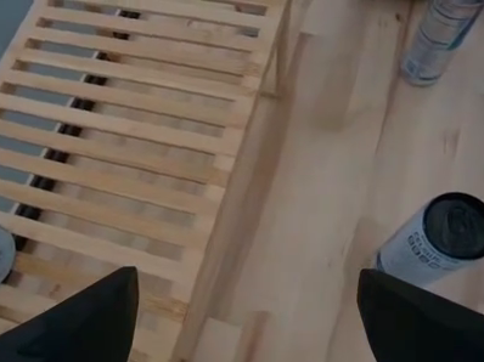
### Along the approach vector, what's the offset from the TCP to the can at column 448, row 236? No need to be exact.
0.18 m

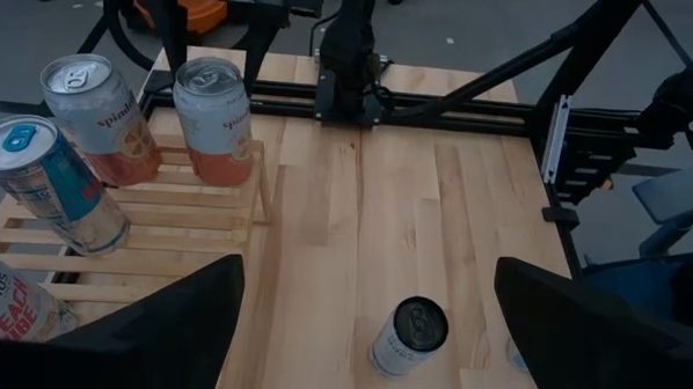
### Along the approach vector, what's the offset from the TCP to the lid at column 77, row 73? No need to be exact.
0.24 m

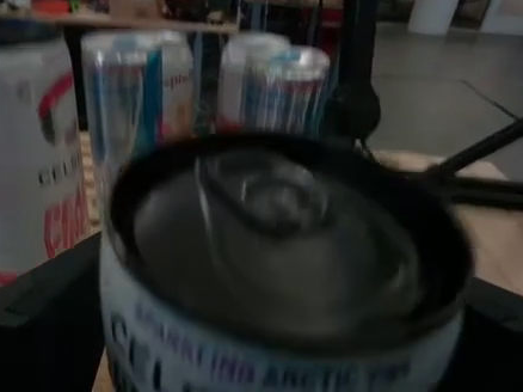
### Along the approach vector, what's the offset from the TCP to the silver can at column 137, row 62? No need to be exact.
0.15 m

